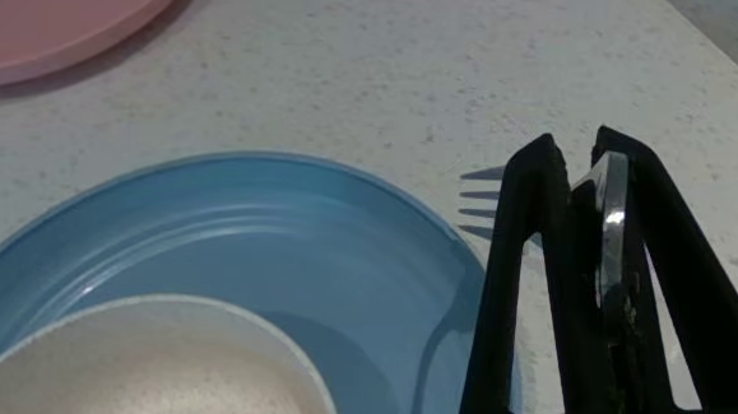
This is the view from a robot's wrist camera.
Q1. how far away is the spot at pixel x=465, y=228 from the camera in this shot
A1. Looks like 30.7 centimeters.

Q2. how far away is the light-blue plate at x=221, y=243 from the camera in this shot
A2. Looks like 31.7 centimeters.

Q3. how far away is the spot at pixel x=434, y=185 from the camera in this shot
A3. Looks like 32.2 centimeters.

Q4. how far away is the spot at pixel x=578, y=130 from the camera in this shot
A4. Looks like 32.8 centimeters.

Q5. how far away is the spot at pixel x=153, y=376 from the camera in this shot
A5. Looks like 28.2 centimeters.

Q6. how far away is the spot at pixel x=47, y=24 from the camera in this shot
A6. Looks like 42.2 centimeters.

